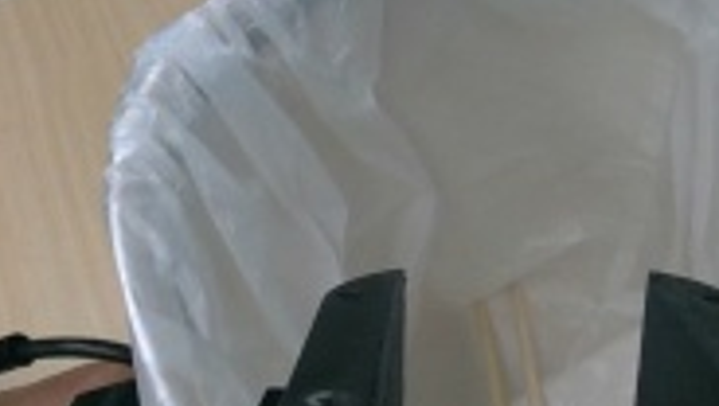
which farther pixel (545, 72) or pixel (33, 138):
pixel (33, 138)
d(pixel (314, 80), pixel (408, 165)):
6 centimeters
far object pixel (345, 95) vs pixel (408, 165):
pixel (408, 165)
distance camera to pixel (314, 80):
22 centimeters
